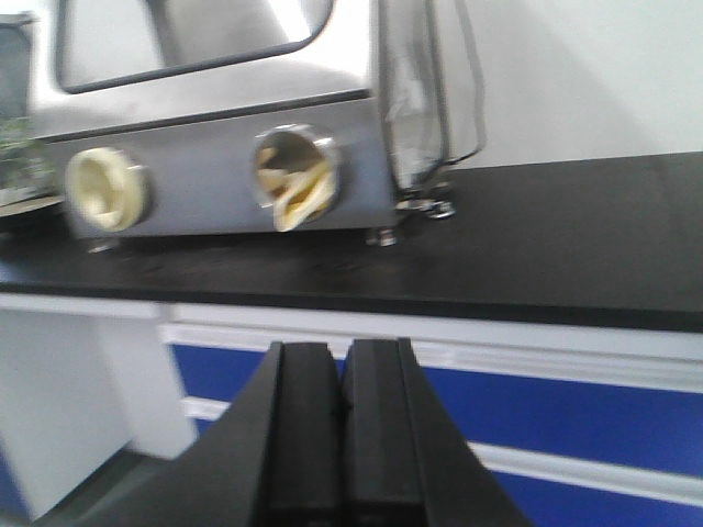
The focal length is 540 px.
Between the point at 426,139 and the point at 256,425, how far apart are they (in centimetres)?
98.2

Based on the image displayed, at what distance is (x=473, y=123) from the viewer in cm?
124.6

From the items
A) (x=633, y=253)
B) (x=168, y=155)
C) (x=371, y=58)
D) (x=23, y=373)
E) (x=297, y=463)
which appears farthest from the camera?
(x=23, y=373)

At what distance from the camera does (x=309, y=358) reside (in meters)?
0.12

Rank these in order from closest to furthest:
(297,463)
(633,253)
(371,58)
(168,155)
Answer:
(297,463) < (633,253) < (371,58) < (168,155)

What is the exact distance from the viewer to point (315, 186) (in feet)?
2.61

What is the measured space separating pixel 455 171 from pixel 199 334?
0.73 metres

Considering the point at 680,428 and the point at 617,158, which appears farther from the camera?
the point at 617,158

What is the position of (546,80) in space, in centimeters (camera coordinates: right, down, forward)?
(43.8, -33.6, 115.6)

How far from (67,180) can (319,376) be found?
100.2 cm

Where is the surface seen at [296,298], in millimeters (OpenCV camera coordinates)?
(-56, 77, 706)

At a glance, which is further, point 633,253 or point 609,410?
point 633,253

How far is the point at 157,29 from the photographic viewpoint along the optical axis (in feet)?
3.57

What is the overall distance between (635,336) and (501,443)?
0.22 metres

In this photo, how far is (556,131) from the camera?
1182 millimetres

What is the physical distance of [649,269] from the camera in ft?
1.97

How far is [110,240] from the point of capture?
1.07 m

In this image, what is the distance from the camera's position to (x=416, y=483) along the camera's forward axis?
0.08 m

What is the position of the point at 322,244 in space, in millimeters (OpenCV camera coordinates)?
(-27, 8, 881)

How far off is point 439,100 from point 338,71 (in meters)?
0.40

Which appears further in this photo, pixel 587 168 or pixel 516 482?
pixel 587 168

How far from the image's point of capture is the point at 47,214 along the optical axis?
4.361 ft

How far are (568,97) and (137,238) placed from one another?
3.076 feet
